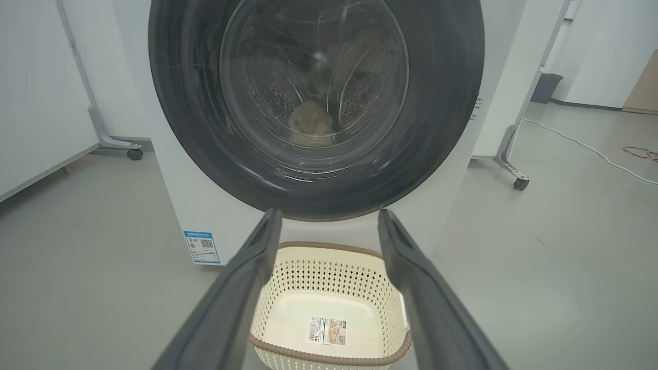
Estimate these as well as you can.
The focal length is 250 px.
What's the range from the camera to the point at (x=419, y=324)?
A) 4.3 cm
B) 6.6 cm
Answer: B) 6.6 cm
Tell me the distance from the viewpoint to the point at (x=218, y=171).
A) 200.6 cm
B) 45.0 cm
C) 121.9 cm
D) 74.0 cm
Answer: B) 45.0 cm
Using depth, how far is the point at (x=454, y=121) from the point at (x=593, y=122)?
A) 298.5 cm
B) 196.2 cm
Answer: A) 298.5 cm
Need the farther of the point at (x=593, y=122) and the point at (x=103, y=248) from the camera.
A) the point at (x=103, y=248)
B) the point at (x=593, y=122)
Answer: B) the point at (x=593, y=122)
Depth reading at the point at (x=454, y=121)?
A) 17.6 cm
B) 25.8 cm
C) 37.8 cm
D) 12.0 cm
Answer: C) 37.8 cm
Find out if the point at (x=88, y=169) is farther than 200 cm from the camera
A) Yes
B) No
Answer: B) No
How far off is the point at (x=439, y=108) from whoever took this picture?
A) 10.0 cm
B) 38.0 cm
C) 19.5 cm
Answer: B) 38.0 cm
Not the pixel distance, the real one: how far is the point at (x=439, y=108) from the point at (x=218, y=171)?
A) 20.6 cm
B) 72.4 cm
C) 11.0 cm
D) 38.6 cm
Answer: D) 38.6 cm
